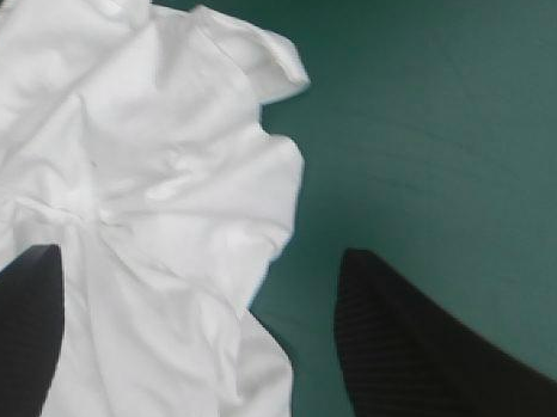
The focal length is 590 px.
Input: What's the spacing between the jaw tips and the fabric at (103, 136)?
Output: The fingertips are 20.9 cm from the fabric at (103, 136).
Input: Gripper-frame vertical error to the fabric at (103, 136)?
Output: For the arm to point straight at the fabric at (103, 136), its up/down shift in the end effector's frame is 4.2 cm down.
